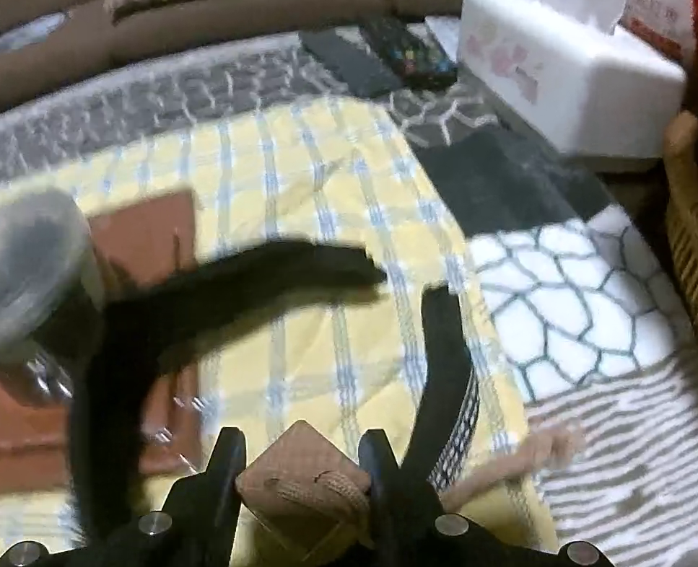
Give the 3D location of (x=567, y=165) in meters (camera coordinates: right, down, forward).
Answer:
(0.141, -0.077, 0.255)

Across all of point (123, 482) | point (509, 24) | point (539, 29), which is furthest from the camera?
point (509, 24)

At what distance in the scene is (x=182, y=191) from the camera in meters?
0.258

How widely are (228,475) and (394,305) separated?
117 millimetres

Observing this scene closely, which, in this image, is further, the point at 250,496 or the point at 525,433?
the point at 525,433

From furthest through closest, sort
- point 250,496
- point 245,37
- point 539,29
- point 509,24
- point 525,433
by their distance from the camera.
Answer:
1. point 245,37
2. point 509,24
3. point 539,29
4. point 525,433
5. point 250,496

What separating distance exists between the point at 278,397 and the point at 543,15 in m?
0.289

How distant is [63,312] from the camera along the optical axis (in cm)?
14.3

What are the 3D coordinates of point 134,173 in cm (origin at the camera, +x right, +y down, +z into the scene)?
(-14.9, -8.1, 28.2)

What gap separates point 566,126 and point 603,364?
0.148 m

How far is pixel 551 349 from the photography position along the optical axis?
0.605 ft

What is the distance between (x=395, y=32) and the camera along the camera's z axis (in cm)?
40.8

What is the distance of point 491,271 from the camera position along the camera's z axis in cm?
21.4

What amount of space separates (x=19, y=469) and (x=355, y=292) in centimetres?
17.2

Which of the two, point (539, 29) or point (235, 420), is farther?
point (539, 29)

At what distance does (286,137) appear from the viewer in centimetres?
29.4

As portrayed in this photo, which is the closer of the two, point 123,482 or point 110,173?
point 123,482

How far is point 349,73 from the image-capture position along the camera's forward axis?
1.171ft

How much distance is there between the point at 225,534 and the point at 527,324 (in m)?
0.160

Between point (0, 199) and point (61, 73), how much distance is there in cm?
69.8

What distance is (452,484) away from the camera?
14.1 cm

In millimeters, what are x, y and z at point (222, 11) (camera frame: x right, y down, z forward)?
(-234, -553, 748)

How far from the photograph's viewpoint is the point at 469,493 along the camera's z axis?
13.9 cm
